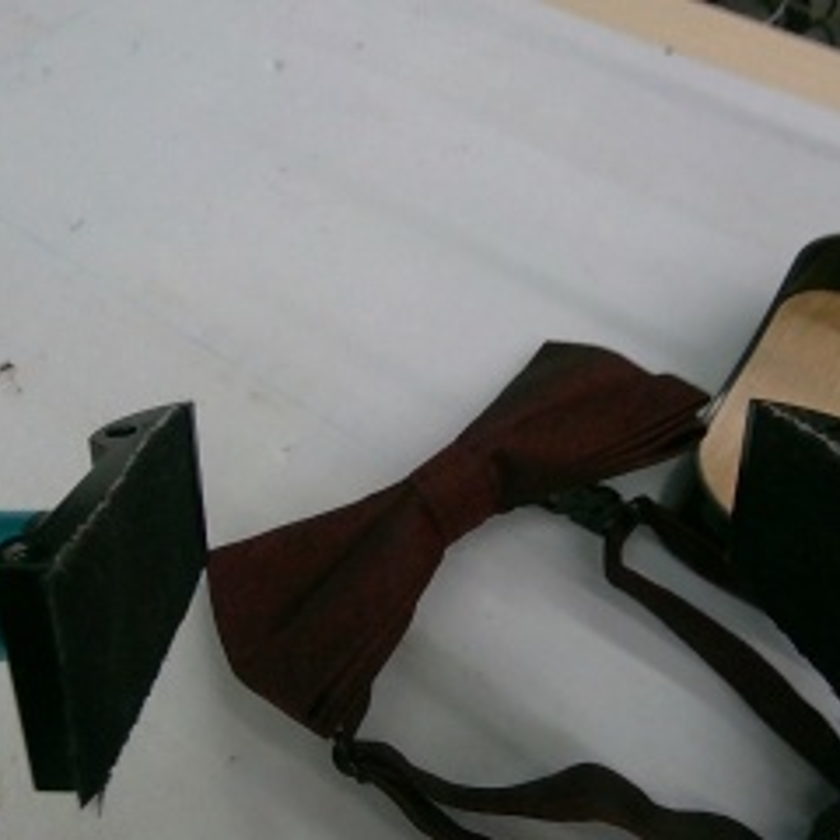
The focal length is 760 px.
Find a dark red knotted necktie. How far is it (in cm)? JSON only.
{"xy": [320, 586], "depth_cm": 16.4}
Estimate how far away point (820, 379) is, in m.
0.200
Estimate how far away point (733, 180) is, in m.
0.251
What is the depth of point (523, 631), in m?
0.178
